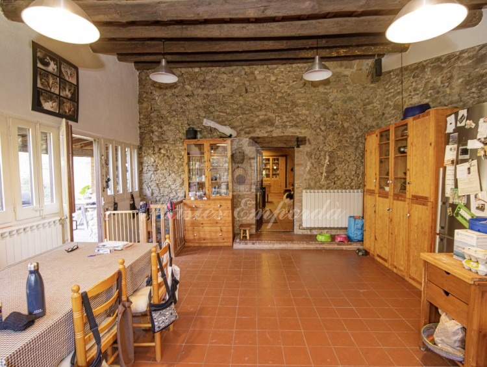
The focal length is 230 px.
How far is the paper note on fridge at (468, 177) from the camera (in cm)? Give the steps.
Edge pixels: (465, 162), (470, 194)
True size ≈ 34.6 cm
Apparent size = √((470 - 465)² + (194 - 162)²) = 32 px
Depth = focal length · true size / apparent size = 230 · 34.6 / 32 = 248.7 cm
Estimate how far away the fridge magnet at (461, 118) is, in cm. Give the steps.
Edge pixels: (463, 109), (460, 126)
True size ≈ 19.0 cm
Apparent size = √((463 - 460)² + (126 - 109)²) = 17 px
Depth = focal length · true size / apparent size = 230 · 19.0 / 17 = 257.1 cm
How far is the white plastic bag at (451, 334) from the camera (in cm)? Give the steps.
Edge pixels: (438, 310), (463, 354)
True size ≈ 39.1 cm
Apparent size = √((463 - 438)² + (354 - 310)²) = 51 px
Depth = focal length · true size / apparent size = 230 · 39.1 / 51 = 176.3 cm
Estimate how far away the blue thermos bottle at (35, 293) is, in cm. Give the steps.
Edge pixels: (32, 262), (37, 318)
True size ≈ 30.5 cm
Apparent size = √((37 - 32)² + (318 - 262)²) = 56 px
Depth = focal length · true size / apparent size = 230 · 30.5 / 56 = 125.3 cm
